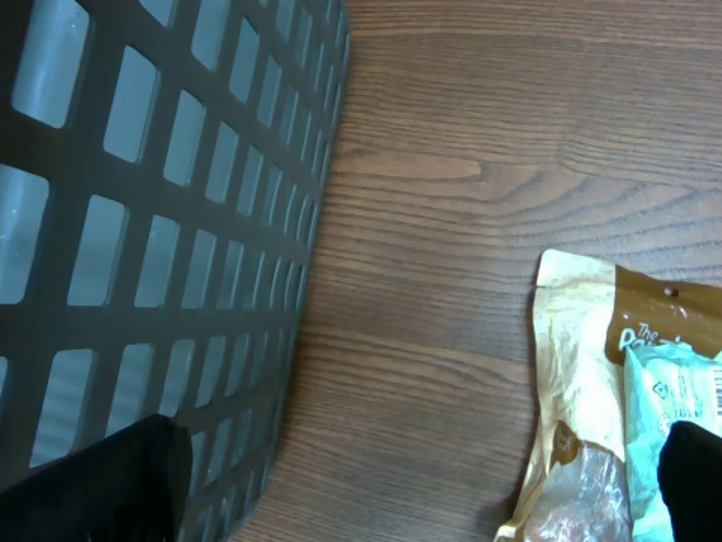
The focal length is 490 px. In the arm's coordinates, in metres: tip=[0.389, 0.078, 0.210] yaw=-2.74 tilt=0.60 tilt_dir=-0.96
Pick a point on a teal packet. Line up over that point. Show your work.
Teal packet: at (686, 386)
Where the gripper would land: (461, 369)
Error right in the image: about 0.116 m
Error up in the image: about -0.004 m
Image right, in the arm's axes = (cos(yaw), sin(yaw)) = (cos(-2.74), sin(-2.74)) = (-0.920, -0.391)
Image up, in the arm's axes = (-sin(yaw), cos(yaw)) = (0.391, -0.920)
Move = error right * image right + error up * image up = 0.116 * (-0.920, -0.391) + (-0.004) * (0.391, -0.920) = (-0.108, -0.042) m
Goal = tip + move = (0.389, 0.078) + (-0.108, -0.042) = (0.281, 0.036) m
Length of the move = sqrt((-0.108)^2 + (-0.042)^2) = 0.116 m
Lined up before the move (within 0.02 m)? 0.116 >= 0.02, so no
